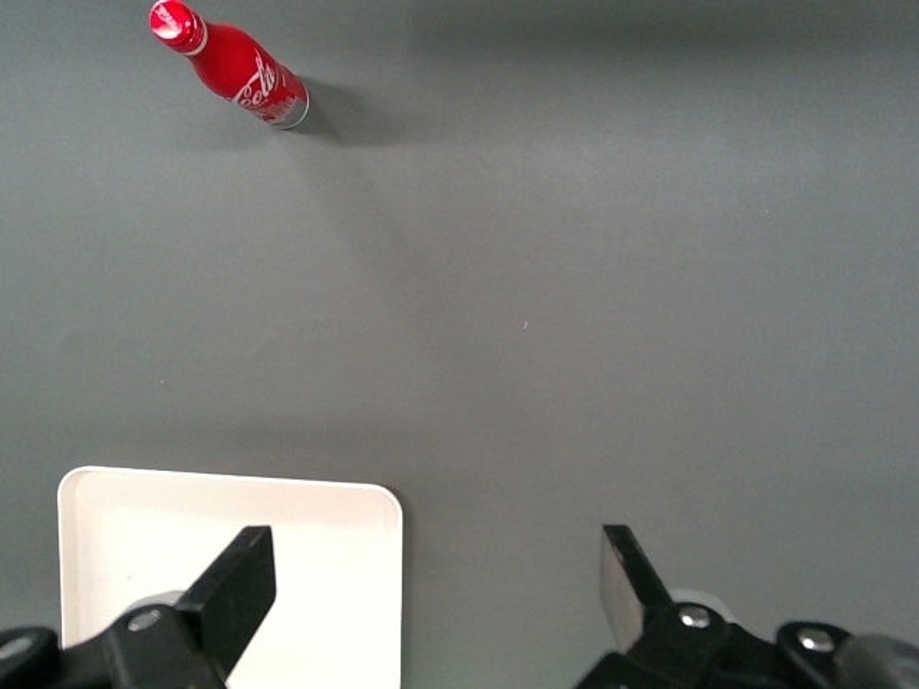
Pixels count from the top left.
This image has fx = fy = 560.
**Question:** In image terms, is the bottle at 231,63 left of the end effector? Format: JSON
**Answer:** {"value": true}

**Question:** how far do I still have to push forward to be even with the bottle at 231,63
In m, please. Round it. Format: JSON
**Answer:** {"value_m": 0.28}

